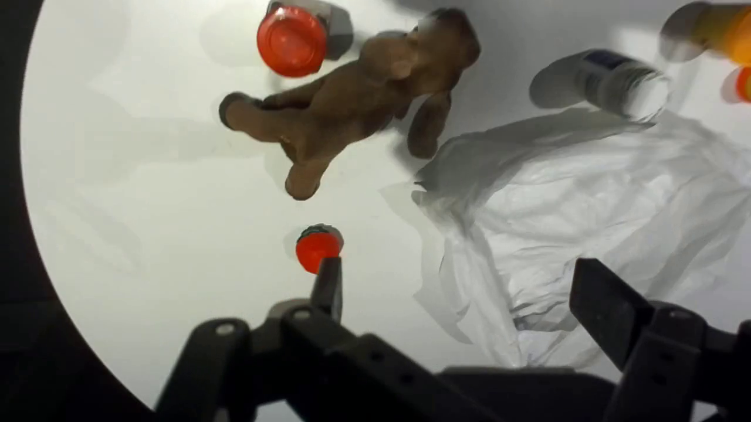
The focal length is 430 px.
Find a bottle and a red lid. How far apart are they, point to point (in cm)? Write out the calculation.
Bottle: at (619, 82), depth ≈ 33.6 cm
Red lid: at (290, 31), depth ≈ 27.8 cm
Difference across the image ≈ 24.5 cm
Depth difference = 33.6 - 27.8 = 5.8 cm
Straight-line distance = √(difference across the image² + depth difference²) = √(24.5² + 5.8²) = 25.2 cm
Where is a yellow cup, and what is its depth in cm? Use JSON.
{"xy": [723, 22], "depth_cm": 35.5}
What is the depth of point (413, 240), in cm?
48.3
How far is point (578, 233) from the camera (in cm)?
48.1
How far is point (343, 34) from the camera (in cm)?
37.3
